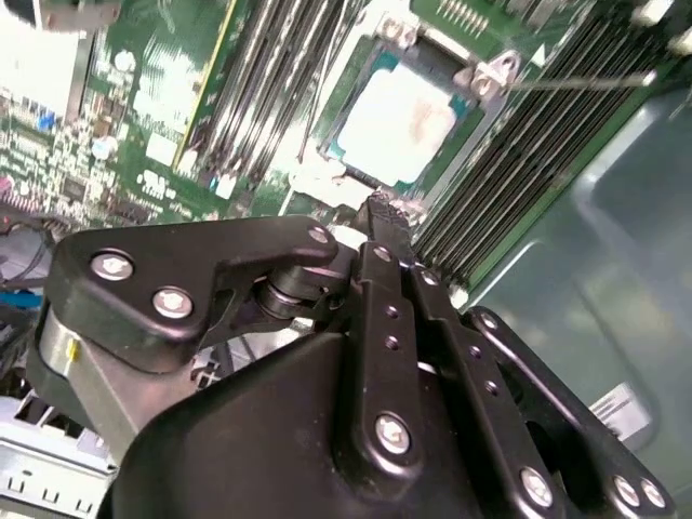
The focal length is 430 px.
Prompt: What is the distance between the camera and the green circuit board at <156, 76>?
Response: 7.7 inches

